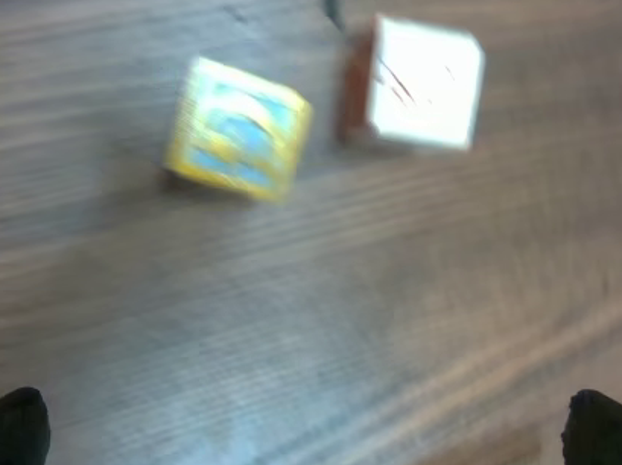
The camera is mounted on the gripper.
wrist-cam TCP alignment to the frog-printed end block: 1.3 cm left; 4.6 cm up
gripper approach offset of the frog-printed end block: 5.8 cm
